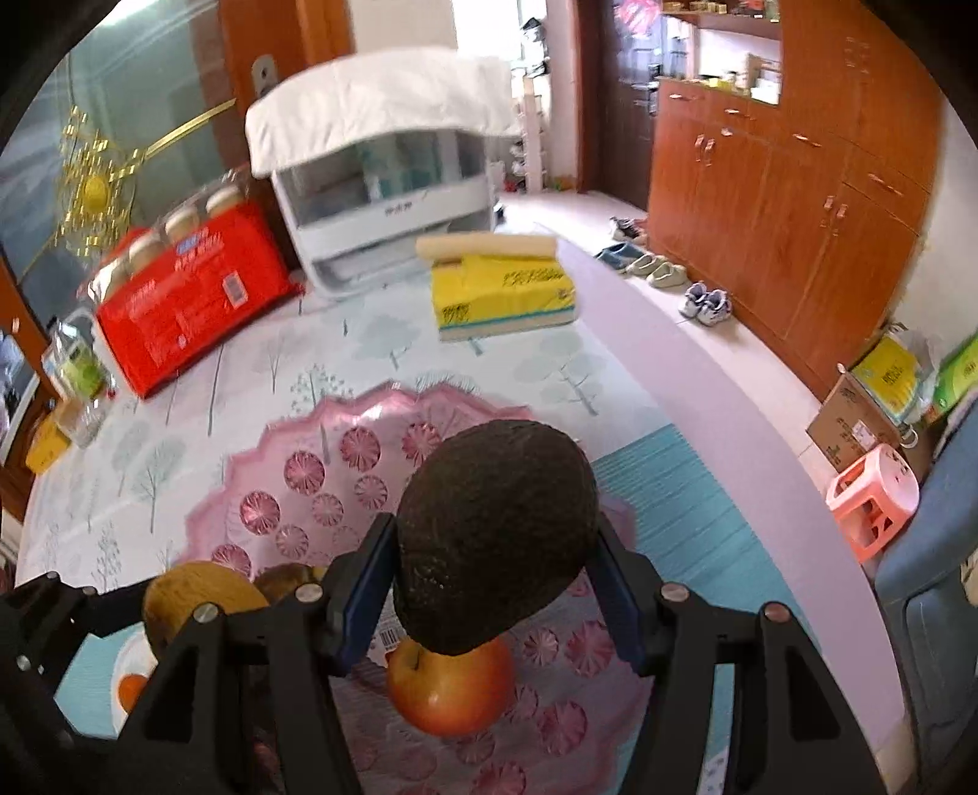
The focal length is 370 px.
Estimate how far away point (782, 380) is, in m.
1.226
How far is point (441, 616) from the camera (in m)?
0.087
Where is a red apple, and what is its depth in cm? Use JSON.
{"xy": [450, 696], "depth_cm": 12.6}
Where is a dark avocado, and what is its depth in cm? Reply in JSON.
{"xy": [497, 517], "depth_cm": 8.7}
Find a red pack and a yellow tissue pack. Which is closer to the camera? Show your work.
Red pack: pixel (225, 271), depth: about 37.1 cm
Yellow tissue pack: pixel (480, 296), depth: about 32.5 cm
Depths: 32.5 < 37.1
Answer: yellow tissue pack
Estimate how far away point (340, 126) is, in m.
0.259
